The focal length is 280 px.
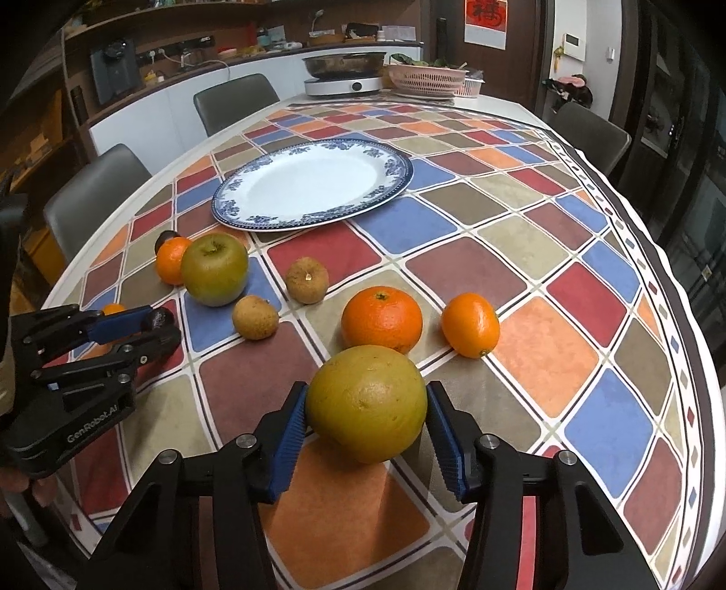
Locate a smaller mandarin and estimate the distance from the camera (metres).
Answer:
[471,323], 0.134 metres

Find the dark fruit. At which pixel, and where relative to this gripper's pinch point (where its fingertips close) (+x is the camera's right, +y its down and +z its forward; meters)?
[162, 317], offset (-0.136, -0.034, 0.020)

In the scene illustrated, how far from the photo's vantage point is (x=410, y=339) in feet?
0.426

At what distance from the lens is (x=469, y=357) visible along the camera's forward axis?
0.140 metres

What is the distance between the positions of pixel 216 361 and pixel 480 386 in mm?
153

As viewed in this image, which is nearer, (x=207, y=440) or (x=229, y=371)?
(x=207, y=440)

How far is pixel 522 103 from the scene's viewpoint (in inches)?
60.52

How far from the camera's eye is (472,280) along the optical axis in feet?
0.599

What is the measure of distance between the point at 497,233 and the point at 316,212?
15.6 centimetres

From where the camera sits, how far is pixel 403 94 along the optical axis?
0.619m

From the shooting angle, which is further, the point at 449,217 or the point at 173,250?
the point at 449,217

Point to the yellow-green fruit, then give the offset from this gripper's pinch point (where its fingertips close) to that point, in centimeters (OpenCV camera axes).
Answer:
(366, 403), offset (-0.1, -0.6, -3.8)

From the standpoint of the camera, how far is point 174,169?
39.1 centimetres

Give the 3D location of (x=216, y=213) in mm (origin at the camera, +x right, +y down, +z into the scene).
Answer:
(-146, -96, 232)

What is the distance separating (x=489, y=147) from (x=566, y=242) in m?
0.241

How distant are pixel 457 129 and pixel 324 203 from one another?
351mm

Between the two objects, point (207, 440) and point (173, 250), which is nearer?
point (207, 440)

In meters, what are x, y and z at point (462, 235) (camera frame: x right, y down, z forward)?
(0.077, -0.063, 0.213)

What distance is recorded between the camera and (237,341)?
0.160 metres

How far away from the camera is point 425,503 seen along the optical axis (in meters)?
0.103
